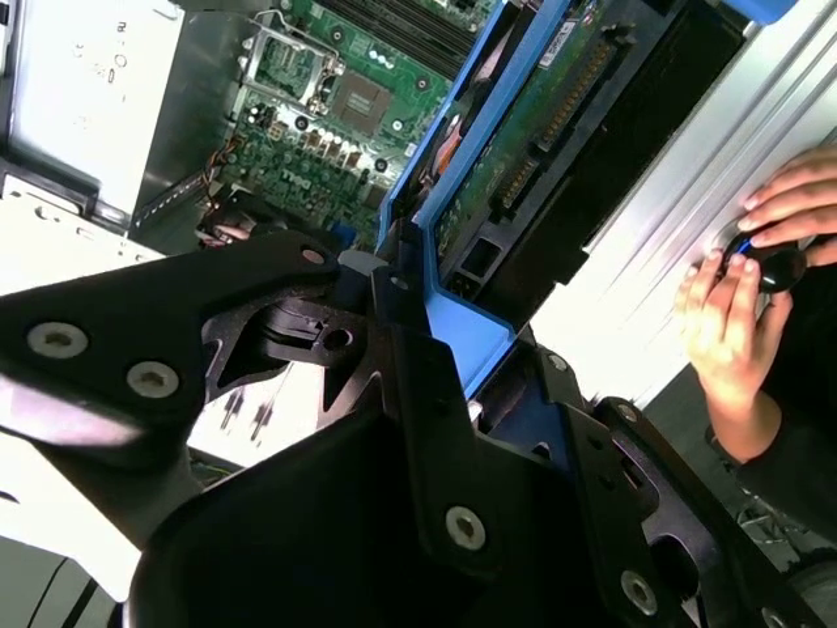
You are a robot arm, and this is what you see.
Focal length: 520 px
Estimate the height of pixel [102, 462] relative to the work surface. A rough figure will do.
0.42 m

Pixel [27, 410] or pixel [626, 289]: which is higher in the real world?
pixel [27, 410]

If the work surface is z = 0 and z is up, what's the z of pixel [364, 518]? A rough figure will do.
0.42 m

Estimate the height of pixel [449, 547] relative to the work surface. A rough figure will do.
0.43 m

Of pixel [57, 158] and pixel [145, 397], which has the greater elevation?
pixel [145, 397]

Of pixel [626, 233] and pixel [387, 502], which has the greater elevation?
pixel [387, 502]

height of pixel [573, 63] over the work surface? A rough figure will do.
0.33 m

